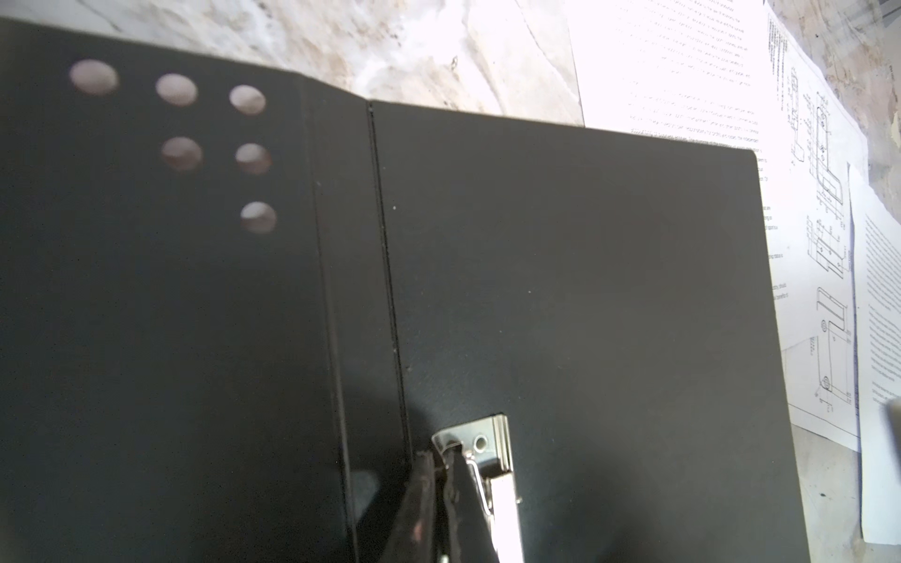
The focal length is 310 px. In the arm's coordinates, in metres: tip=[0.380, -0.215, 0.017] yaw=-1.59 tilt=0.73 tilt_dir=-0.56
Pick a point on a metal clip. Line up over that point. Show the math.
Metal clip: at (483, 437)
Going straight down, the gripper lands at: (436, 472)
Gap right in the picture ≈ 0.018 m
Gap up in the picture ≈ 0.008 m
Picture right, in the arm's axes = (cos(yaw), sin(yaw)) = (cos(-1.59), sin(-1.59)) = (-0.019, -1.000)
Picture up, in the arm's axes = (-sin(yaw), cos(yaw)) = (1.000, -0.019)
Move = gap right * picture right + gap up * picture up = 0.018 * (-0.019, -1.000) + 0.008 * (1.000, -0.019) = (0.008, -0.018) m
New position = tip + move = (0.380, -0.215) + (0.008, -0.018) = (0.388, -0.233) m
Length of the move = sqrt(0.008^2 + (-0.018)^2) = 0.01970 m
Lined up before moving (within 0.02 m)? 0.01970 < 0.02, so yes
